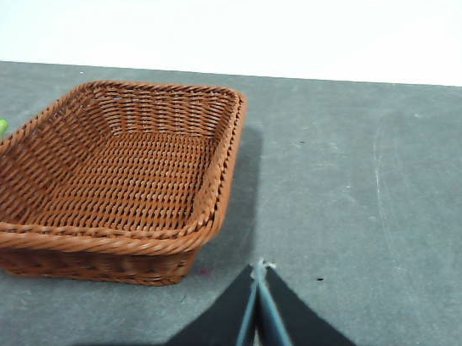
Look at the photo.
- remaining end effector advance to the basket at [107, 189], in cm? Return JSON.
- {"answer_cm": 21.7}
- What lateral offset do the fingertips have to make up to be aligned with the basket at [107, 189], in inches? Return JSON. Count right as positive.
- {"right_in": -5.6}
